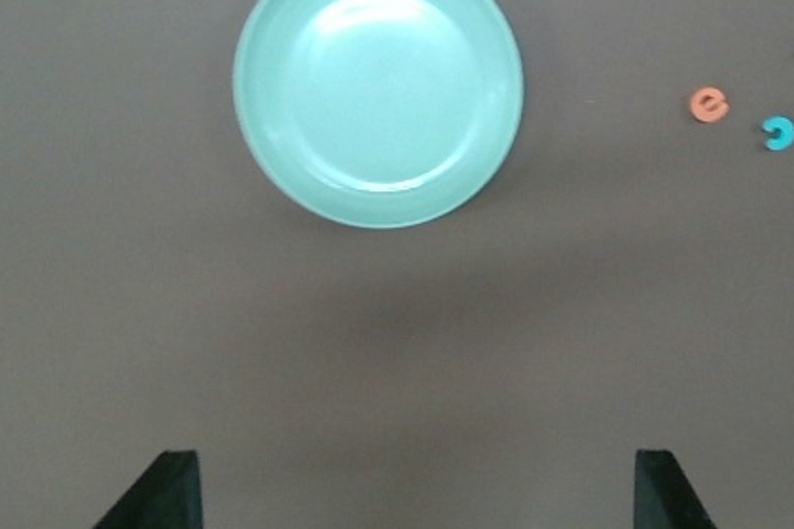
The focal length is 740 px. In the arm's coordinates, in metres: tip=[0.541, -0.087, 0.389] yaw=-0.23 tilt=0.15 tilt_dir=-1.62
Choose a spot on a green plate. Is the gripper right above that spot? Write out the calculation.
Green plate: at (379, 88)
Spot straight below the gripper: (437, 150)
Offset right in the picture ≈ -0.041 m
Offset up in the picture ≈ 0.046 m
Picture right, in the arm's axes = (cos(yaw), sin(yaw)) = (cos(-0.23), sin(-0.23)) = (0.974, -0.228)
Picture up, in the arm's axes = (-sin(yaw), cos(yaw)) = (0.228, 0.974)
Move = offset right * picture right + offset up * picture up = -0.041 * (0.974, -0.228) + 0.046 * (0.228, 0.974) = (-0.029, 0.054) m
Target = tip + move = (0.541, -0.087) + (-0.029, 0.054) = (0.512, -0.033) m
Length of the move = sqrt((-0.029)^2 + 0.054^2) = 0.061 m
Lined up (within 0.02 m)? 0.061 >= 0.02, so no
